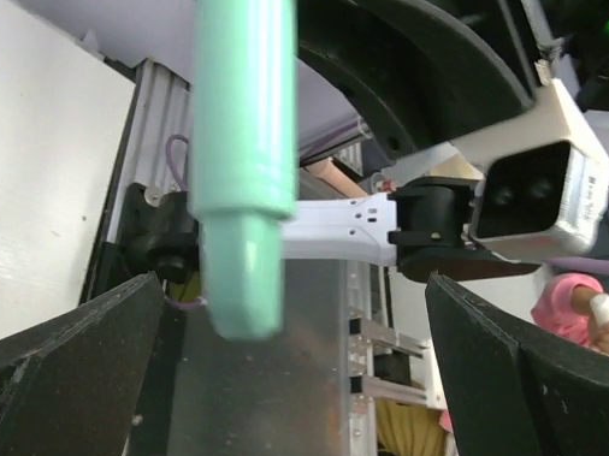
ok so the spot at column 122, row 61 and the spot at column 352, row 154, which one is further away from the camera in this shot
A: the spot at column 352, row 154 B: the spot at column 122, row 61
A
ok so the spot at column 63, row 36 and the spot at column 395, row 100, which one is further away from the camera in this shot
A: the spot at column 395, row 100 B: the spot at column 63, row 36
B
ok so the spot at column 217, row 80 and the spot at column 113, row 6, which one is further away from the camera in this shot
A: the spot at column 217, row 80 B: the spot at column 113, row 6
B
